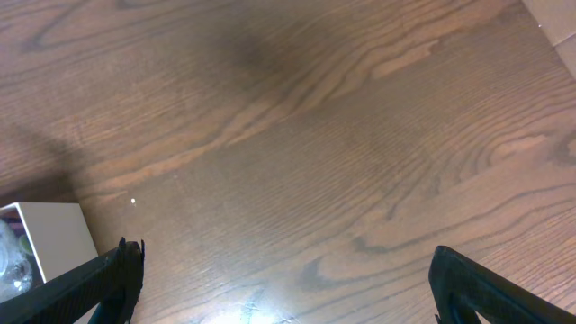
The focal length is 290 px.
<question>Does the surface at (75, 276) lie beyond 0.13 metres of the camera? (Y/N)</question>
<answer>N</answer>
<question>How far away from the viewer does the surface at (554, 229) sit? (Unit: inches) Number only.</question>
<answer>15.4</answer>
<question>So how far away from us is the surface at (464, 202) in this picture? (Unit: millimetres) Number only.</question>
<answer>391</answer>
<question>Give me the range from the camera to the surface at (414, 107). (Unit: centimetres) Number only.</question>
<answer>41.1</answer>
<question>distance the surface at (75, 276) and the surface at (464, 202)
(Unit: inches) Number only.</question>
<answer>17.2</answer>
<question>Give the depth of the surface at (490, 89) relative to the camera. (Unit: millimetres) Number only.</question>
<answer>421</answer>
